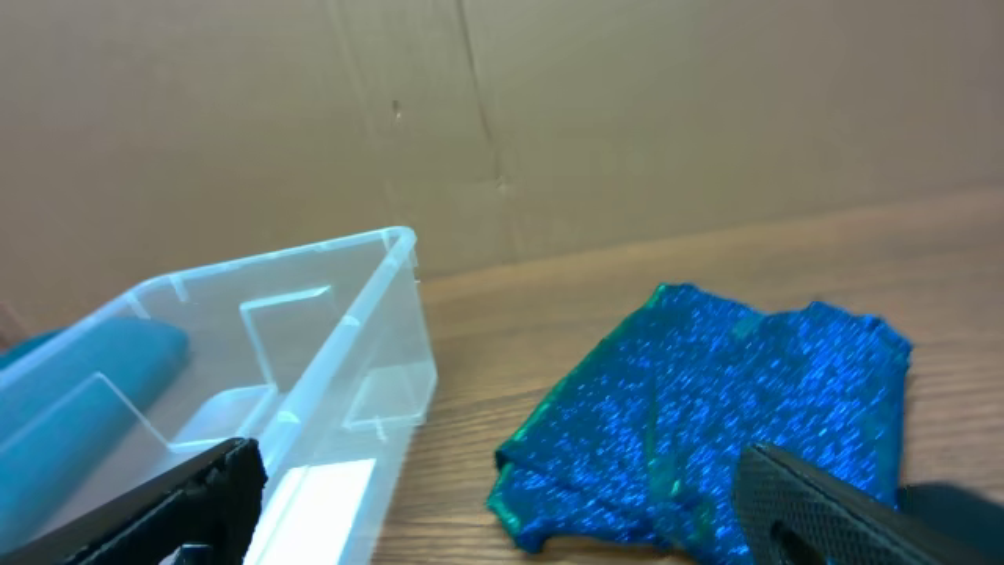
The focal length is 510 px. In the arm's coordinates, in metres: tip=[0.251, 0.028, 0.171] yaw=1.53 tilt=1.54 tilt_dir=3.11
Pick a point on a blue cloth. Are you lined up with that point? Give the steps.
Blue cloth: pixel (712, 377)
Spot straight below the gripper: below the picture
Error right in the picture: about 0.100 m
Error up in the picture: about 0.190 m
Picture right, in the arm's axes = (cos(yaw), sin(yaw)) = (cos(1.53), sin(1.53)) = (0.041, 0.999)
Picture up, in the arm's axes = (-sin(yaw), cos(yaw)) = (-0.999, 0.041)
Move = error right * picture right + error up * picture up = 0.100 * (0.041, 0.999) + 0.190 * (-0.999, 0.041) = (-0.186, 0.108) m
Target = tip + move = (0.251, 0.028) + (-0.186, 0.108) = (0.065, 0.136) m
Length of the move = sqrt((-0.186)^2 + 0.108^2) = 0.215 m
Lined up (within 0.02 m)? 0.215 >= 0.02, so no
